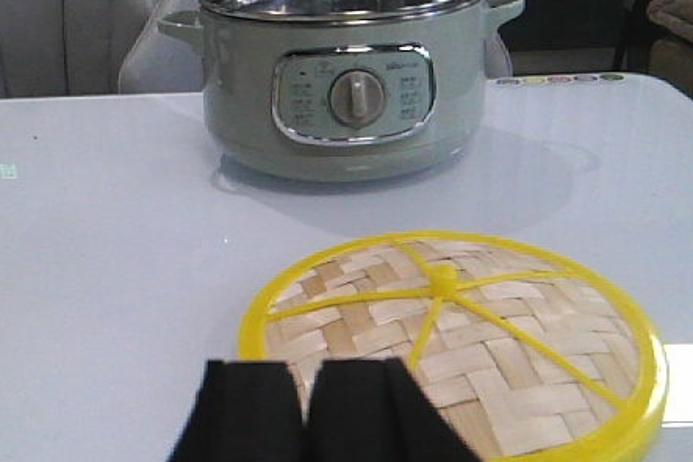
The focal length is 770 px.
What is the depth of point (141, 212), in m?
0.60
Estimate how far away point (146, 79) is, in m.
0.93
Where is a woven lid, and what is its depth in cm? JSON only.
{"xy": [540, 360], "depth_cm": 36.3}
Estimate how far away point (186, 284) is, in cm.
50.1
